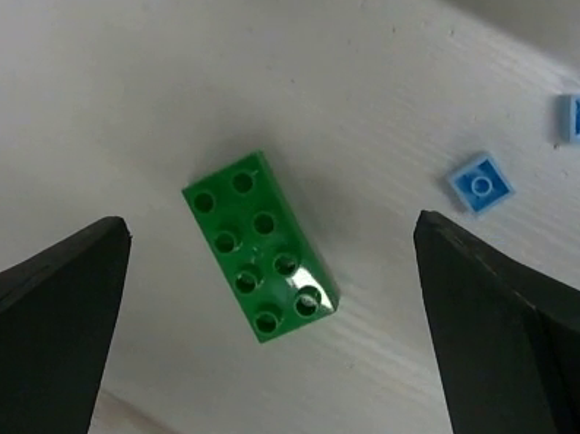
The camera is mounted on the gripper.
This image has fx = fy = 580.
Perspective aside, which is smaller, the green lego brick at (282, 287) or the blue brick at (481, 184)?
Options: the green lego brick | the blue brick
the blue brick
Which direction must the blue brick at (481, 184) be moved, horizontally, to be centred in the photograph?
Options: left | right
left
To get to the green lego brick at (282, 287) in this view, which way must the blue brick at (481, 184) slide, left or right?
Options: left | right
left
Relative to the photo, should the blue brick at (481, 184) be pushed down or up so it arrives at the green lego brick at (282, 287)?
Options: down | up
down
